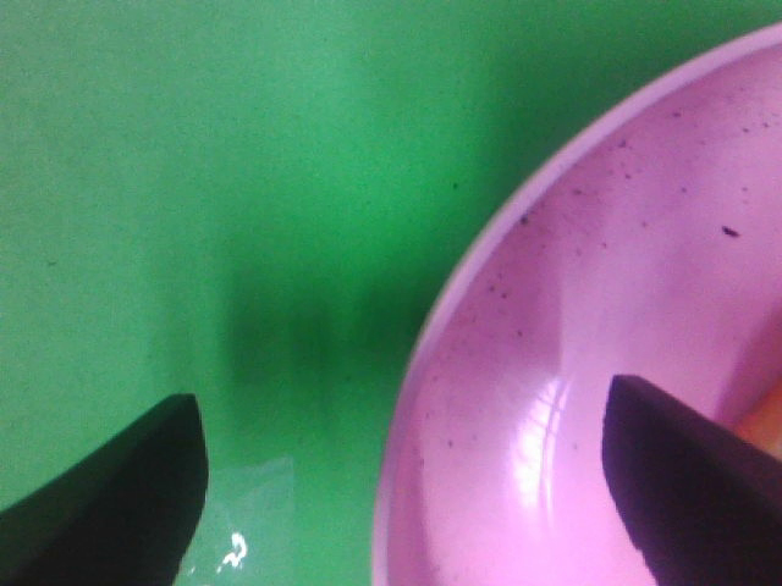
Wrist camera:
The planar move that aligns the end effector with the round pink plate at x=611, y=281 is 50 millimetres to the right and 20 millimetres up.
In the gripper's forward direction, the gap from the tips to the round pink plate at x=611, y=281 measures 26 millimetres.
